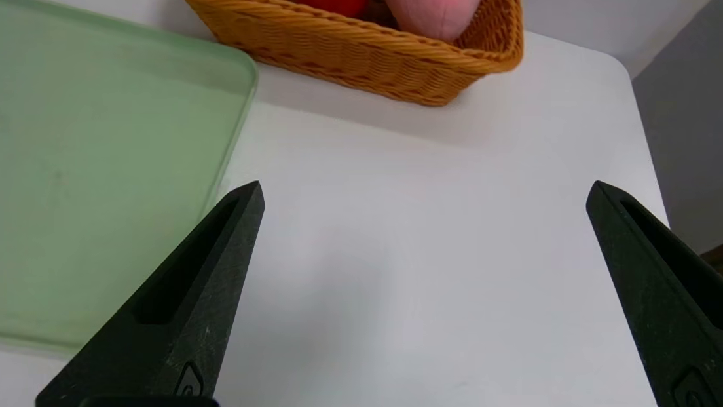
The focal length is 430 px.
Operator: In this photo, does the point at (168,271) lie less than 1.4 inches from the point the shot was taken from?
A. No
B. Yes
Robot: A. No
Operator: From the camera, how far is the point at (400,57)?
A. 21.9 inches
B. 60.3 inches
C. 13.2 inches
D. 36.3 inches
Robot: C. 13.2 inches
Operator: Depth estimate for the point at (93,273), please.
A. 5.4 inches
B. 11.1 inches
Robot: B. 11.1 inches
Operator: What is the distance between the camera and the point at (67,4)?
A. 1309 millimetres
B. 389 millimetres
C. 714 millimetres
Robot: B. 389 millimetres
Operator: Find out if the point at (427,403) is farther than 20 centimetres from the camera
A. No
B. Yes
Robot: B. Yes
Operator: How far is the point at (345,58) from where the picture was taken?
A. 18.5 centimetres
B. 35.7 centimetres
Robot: B. 35.7 centimetres
